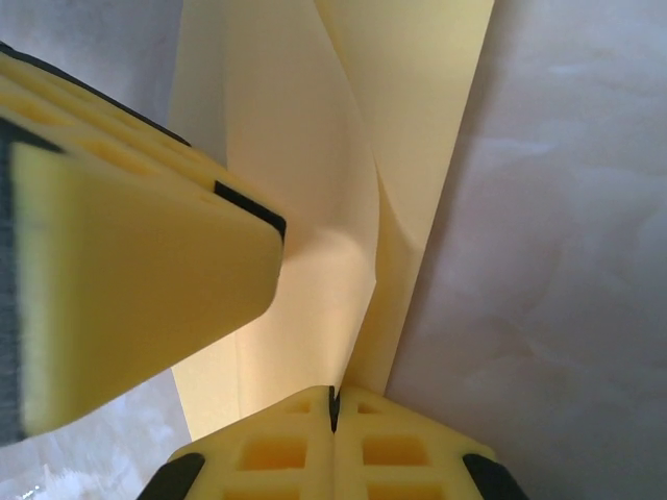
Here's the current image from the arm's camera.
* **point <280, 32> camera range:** 100 mm
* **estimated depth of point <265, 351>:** 109 mm
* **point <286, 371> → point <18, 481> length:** 245 mm
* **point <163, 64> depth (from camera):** 130 mm
